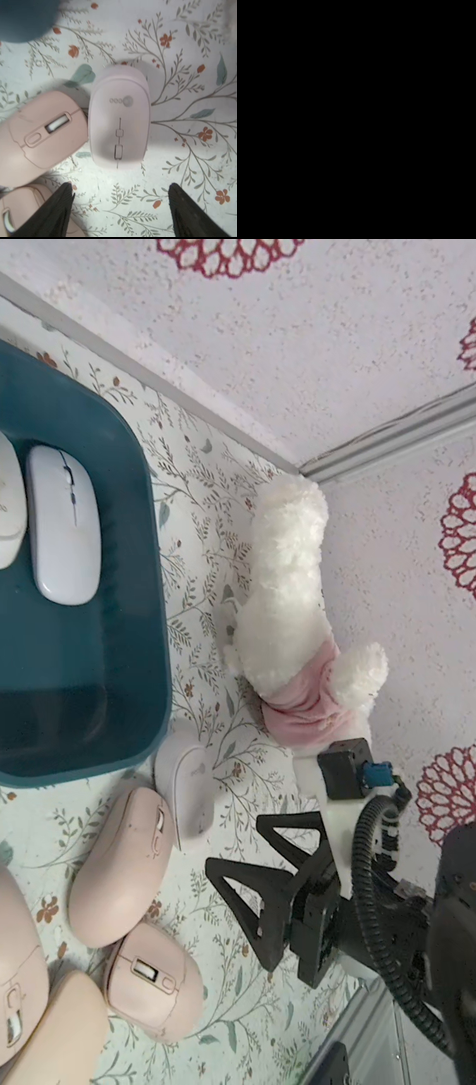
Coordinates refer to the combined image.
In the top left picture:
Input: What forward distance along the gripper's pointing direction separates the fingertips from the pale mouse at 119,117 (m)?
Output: Around 0.042 m
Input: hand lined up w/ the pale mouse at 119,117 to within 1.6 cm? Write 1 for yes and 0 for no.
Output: 0
